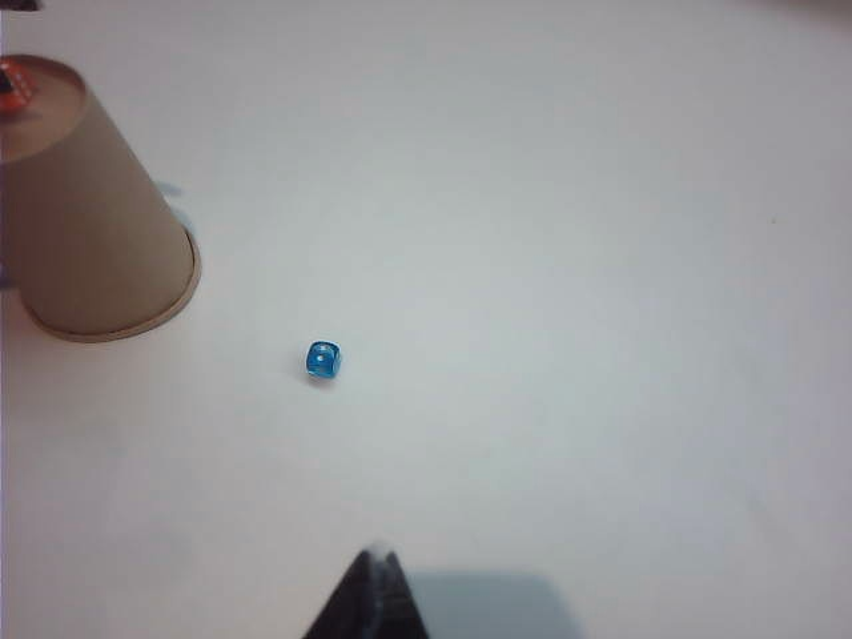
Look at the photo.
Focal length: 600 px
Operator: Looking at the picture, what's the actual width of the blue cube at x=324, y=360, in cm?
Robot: Around 1.4 centimetres
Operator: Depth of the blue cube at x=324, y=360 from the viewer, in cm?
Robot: Around 24.9 centimetres
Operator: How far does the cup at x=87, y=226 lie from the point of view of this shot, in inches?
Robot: Around 8.5 inches
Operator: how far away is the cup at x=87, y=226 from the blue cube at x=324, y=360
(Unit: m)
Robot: Around 0.098 metres
